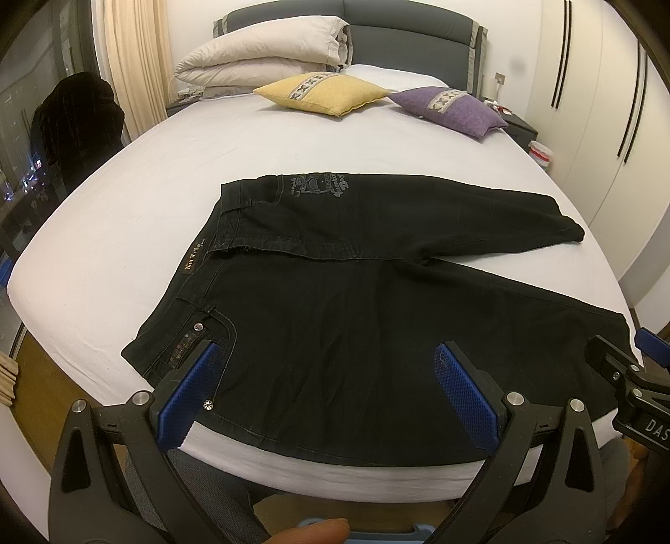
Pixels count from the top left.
What's the depth to the surface at (539, 338)? In centimeters, please. Format: JSON
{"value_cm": 25.0}

Along the camera's optical axis, how much farther is the surface at (182, 142) than the surface at (467, 294)? In centimeters, please. Format: JSON
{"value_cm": 42.9}

Need depth of the surface at (407, 281) from the camera. In centimeters, please. Format: JSON
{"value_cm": 31.2}

Who is nearer to the camera, the surface at (243, 129) or the surface at (378, 214)? Format: JSON
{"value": "surface at (378, 214)"}

Find the distance between the surface at (520, 364) and the camera. In centimeters, please. Format: JSON
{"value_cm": 23.1}

